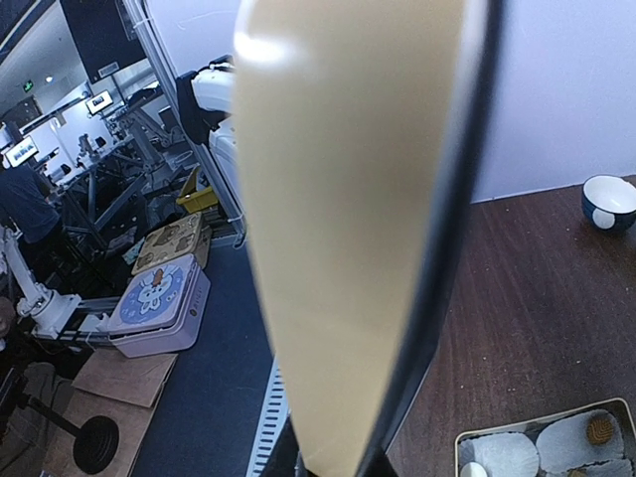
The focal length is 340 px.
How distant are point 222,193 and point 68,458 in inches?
25.06

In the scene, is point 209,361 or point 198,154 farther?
point 198,154

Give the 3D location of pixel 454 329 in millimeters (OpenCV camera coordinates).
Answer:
(178, 126, 422)

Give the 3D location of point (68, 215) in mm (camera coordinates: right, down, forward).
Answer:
(-2582, -212, 2744)

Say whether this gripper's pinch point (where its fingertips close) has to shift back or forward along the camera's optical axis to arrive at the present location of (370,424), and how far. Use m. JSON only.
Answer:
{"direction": "back", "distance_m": 0.045}

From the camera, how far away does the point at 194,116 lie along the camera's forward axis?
0.452 meters

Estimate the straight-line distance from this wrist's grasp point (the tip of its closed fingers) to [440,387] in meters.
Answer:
0.334

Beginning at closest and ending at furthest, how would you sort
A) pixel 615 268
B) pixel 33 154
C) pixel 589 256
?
pixel 615 268 → pixel 589 256 → pixel 33 154

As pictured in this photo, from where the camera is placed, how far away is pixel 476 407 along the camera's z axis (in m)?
0.327

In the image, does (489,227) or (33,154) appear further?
(33,154)

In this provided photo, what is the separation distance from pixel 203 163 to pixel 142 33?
0.307 metres

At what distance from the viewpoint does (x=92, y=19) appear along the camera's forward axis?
1.694 ft

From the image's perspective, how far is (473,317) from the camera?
1.399 feet

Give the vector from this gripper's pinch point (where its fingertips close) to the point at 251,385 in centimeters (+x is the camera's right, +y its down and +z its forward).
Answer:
(-10.4, 16.1, 35.8)

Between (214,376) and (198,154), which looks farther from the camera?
(198,154)

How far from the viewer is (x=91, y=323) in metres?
0.695

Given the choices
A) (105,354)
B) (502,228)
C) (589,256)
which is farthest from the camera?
(105,354)

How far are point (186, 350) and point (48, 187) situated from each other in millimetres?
2968

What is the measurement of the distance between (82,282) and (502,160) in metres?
3.478

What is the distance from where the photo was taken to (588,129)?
525mm

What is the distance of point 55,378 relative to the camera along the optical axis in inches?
25.08

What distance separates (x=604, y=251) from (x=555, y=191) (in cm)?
18.6

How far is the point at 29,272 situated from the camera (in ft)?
2.111

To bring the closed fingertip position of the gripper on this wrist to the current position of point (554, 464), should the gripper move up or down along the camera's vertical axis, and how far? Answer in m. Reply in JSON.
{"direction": "down", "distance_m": 0.178}

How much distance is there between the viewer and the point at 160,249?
73.6 cm

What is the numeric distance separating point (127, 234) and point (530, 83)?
361.5 cm

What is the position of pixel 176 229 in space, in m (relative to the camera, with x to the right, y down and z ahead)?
(-0.368, -0.018, 0.796)
